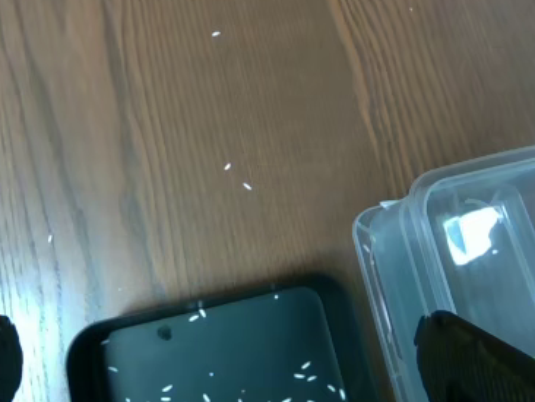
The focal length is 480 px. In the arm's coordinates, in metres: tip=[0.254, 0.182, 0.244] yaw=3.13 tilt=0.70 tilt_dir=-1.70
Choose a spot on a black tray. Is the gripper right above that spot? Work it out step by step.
Black tray: at (222, 348)
Where the gripper would land: (177, 302)
Offset right in the picture ≈ 0.032 m
Offset up in the picture ≈ -0.031 m
Picture right, in the arm's axes = (cos(yaw), sin(yaw)) = (cos(3.13), sin(3.13)) = (-1.000, 0.012)
Picture up, in the arm's axes = (-sin(yaw), cos(yaw)) = (-0.012, -1.000)
Move = offset right × picture right + offset up × picture up = 0.032 × (-1.000, 0.012) + (-0.031) × (-0.012, -1.000) = (-0.032, 0.031) m
Target = tip + move = (0.254, 0.182) + (-0.032, 0.031) = (0.222, 0.213) m
Length of the move = √((-0.032)² + 0.031²) = 0.045 m
Lined up (within 0.02 m)? 0.045 ≥ 0.02, so no
